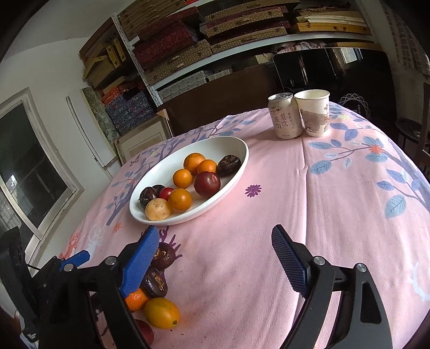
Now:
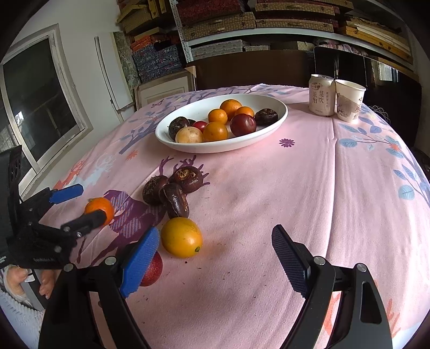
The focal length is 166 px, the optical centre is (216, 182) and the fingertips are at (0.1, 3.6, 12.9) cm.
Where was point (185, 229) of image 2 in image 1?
[162, 307]
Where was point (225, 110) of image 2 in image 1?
[188, 168]
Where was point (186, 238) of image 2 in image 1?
[164, 315]
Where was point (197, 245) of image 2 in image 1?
[175, 319]
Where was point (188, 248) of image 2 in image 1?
[168, 323]
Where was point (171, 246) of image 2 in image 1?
[154, 322]
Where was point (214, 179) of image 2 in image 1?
[185, 251]
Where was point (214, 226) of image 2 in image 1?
[189, 299]
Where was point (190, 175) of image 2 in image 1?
[161, 254]
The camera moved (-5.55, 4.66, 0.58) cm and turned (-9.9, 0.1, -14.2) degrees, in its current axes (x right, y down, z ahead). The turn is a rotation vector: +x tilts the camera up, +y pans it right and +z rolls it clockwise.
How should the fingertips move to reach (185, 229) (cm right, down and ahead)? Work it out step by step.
Match in image 1: (162, 307)
Lens distortion: too large to triangulate
Depth ~ 13.2 cm
Right of the camera = (x - centre x) * depth / focal length = (185 - 216) * 13.2 / 166 = -2.5 cm
Down from the camera = (y - centre y) * depth / focal length = (229 - 182) * 13.2 / 166 = 3.7 cm
Offset = (right, down, depth) - fingertips = (-2.5, 3.7, 13.2) - (0.1, 3.6, 12.9) = (-2.6, 0.1, 0.3) cm
Between the fingers? maybe
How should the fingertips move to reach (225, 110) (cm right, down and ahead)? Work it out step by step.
Match in image 1: (188, 168)
Lens distortion: small
Corrected for the turn = (188, 168) rotated by (9.9, -0.1, 14.2) degrees = (195, 132)
Disparity in x = 195 - 225 = -30 px
Pixels from centre = 195 - 216 = -21 px
Depth = (focal length * move right - pixels from centre * move ahead) / disparity = (166 * (-5.55) - (-21) * 0.58) / (-30) = (-921.3 - (-12.18)) / (-30) = -909.12 / (-30) = 30.3 cm
Right of the camera ~ 1.8 cm
Down from the camera ~ -14.2 cm
Offset = (right, down, depth) - fingertips = (1.8, -14.2, 30.3) - (0.1, 3.6, 12.9) = (1.7, -17.8, 17.4) cm
Between the fingers? no
